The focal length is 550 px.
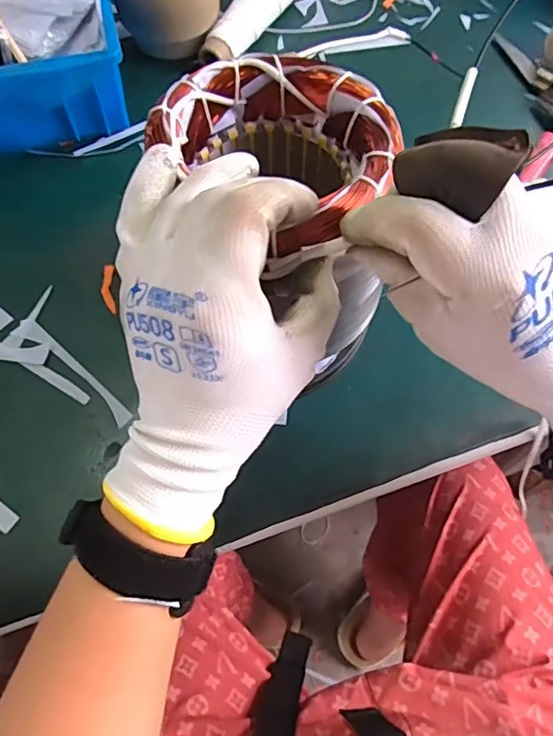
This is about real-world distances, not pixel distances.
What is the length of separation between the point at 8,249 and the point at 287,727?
1.503 ft

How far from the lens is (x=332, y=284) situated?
0.827 feet

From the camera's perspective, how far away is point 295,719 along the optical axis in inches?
18.56

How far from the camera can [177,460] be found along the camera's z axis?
0.758 feet

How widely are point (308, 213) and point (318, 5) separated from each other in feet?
1.752

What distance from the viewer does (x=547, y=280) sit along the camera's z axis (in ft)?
0.643

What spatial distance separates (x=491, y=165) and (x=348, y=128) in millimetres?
128

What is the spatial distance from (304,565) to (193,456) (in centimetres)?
93.5

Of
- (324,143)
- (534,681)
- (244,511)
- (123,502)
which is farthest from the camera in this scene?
(534,681)

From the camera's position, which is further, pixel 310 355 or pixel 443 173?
pixel 310 355

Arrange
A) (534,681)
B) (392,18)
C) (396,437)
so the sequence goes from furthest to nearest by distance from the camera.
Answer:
(392,18), (534,681), (396,437)

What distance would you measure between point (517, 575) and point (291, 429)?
33.1 cm

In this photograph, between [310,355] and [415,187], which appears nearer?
[415,187]

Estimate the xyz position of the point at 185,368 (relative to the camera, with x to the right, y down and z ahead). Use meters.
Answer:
(-0.036, 0.000, 0.218)

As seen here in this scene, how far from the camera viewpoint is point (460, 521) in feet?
2.005

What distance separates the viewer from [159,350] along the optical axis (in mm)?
223

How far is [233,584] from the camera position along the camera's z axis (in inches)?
30.63

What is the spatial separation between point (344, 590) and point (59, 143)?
0.931 m

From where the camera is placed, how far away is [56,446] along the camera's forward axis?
383mm

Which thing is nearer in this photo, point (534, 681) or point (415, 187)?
point (415, 187)

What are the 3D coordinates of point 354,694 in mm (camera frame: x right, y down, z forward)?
(68, 284, 494)

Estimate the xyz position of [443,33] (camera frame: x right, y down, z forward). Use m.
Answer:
(0.190, -0.382, 0.611)

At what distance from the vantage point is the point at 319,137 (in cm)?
32.1
